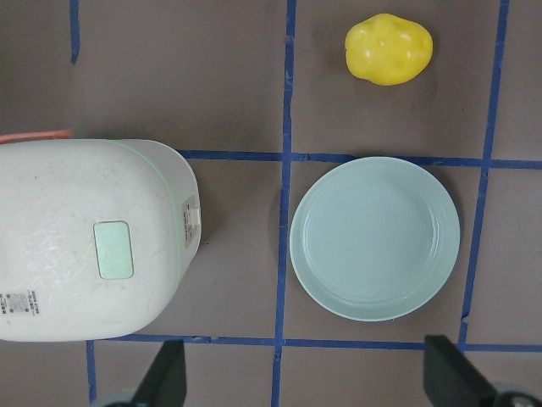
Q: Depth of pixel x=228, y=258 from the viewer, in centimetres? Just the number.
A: 49.3
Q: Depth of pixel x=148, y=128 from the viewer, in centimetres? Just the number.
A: 46.3
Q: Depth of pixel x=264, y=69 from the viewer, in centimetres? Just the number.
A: 45.2
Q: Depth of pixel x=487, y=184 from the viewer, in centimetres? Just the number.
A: 47.5
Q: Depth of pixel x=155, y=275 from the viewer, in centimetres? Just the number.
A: 30.7
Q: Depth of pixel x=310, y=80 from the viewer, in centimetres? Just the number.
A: 45.4
